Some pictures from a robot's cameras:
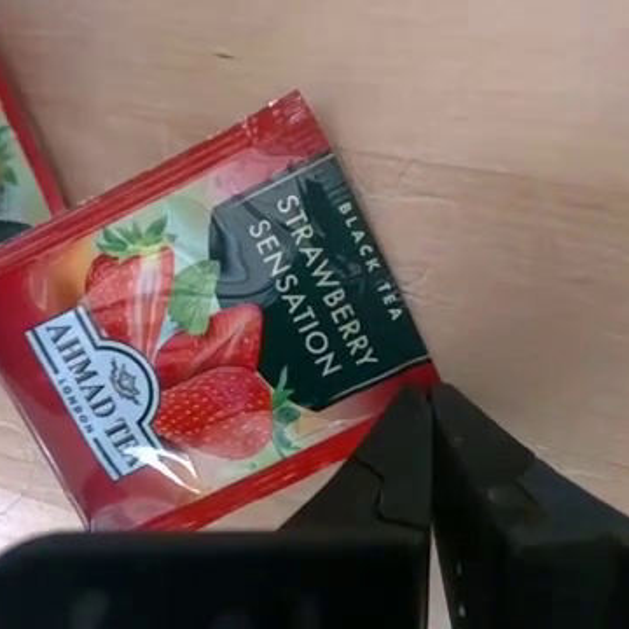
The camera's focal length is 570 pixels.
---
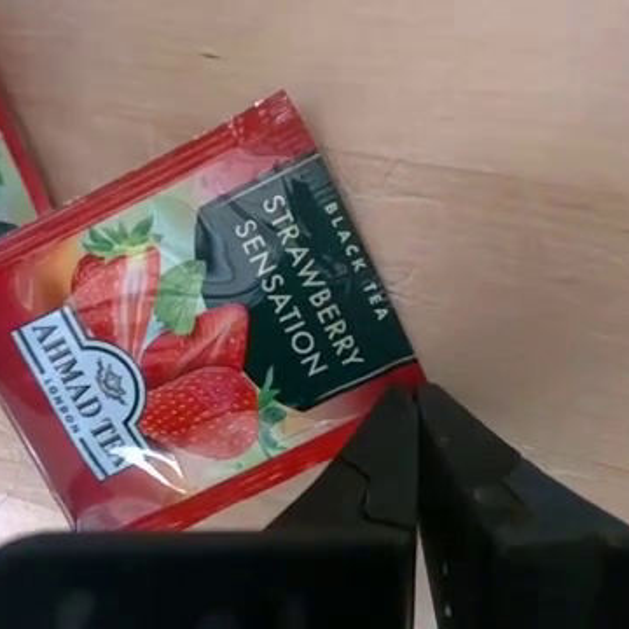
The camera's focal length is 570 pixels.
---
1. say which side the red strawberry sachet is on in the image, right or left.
left
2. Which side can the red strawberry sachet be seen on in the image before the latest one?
left
